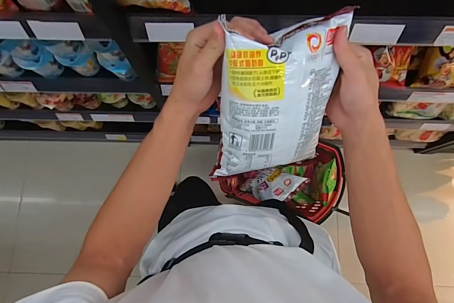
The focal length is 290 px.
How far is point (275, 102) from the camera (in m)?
0.338
